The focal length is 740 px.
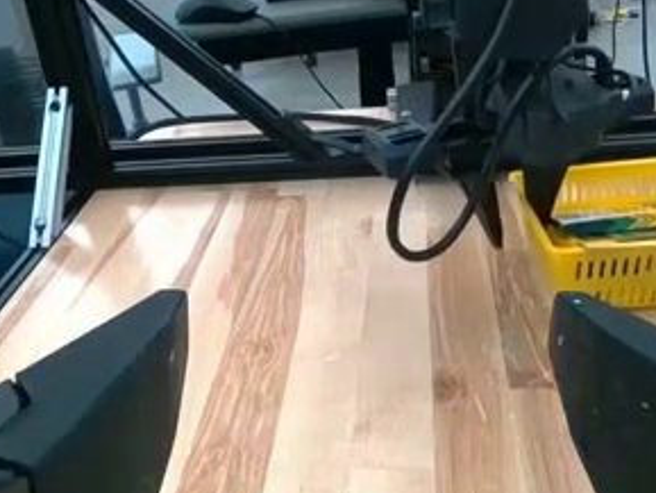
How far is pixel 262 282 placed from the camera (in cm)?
55.1

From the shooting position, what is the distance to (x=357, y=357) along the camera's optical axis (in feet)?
1.530

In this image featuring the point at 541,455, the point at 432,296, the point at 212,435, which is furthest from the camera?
the point at 432,296

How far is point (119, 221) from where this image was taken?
65.8cm

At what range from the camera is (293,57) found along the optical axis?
42.30 inches

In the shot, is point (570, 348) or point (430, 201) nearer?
point (570, 348)

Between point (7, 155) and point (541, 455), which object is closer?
point (541, 455)

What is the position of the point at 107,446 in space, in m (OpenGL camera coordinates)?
(-0.022, -0.020, -0.076)

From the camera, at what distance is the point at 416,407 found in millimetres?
425

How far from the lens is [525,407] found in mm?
417

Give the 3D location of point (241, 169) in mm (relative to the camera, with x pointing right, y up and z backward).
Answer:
(-83, 75, -702)

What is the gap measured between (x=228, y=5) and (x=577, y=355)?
0.978 metres

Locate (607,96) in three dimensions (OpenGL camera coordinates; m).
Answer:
(0.150, 0.081, -0.397)

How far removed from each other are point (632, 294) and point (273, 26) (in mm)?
671

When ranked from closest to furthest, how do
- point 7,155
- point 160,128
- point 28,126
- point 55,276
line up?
point 55,276, point 7,155, point 160,128, point 28,126

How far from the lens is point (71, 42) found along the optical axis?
0.649m

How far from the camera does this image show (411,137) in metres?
0.448

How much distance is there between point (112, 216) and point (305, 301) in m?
0.240

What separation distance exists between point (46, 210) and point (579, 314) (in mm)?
614

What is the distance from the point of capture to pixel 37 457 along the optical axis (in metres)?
0.061

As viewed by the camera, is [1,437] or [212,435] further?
[212,435]

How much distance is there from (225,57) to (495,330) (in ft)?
2.138

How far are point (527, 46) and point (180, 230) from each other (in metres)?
0.365
